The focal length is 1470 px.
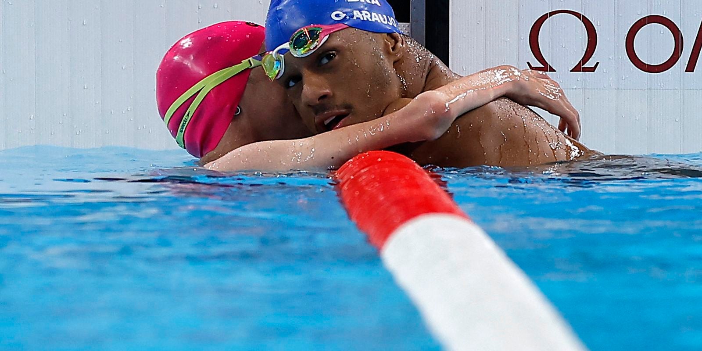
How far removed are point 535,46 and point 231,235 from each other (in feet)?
26.0

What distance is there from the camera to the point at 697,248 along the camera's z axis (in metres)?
2.21

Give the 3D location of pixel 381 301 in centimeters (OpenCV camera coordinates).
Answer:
(3, 14, 168)

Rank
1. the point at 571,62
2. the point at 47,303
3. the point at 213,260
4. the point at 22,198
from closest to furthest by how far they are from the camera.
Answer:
the point at 47,303, the point at 213,260, the point at 22,198, the point at 571,62

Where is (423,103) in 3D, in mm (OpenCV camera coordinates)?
(219, -219, 4469)

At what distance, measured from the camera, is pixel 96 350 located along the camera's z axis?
54.5 inches

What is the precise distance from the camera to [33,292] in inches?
70.8

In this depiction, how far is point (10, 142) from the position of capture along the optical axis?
33.4ft

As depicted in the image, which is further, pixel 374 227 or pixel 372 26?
pixel 372 26

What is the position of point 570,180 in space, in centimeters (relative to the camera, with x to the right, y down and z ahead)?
(59, 1, 398)

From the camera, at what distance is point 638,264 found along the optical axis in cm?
201

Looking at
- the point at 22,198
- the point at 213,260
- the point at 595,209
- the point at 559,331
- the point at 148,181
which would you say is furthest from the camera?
the point at 148,181

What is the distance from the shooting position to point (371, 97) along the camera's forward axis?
16.3 feet

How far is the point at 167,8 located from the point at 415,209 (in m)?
8.27

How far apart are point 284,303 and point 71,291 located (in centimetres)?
29

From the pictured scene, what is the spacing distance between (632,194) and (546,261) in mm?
1490

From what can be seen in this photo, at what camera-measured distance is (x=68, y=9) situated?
33.3ft

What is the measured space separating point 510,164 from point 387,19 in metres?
0.90

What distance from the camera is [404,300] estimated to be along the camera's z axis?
1659 millimetres

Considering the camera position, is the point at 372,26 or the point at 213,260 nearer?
the point at 213,260

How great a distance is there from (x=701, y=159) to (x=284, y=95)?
2541mm

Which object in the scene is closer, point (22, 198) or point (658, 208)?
point (658, 208)

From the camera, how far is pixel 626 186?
3.77 metres
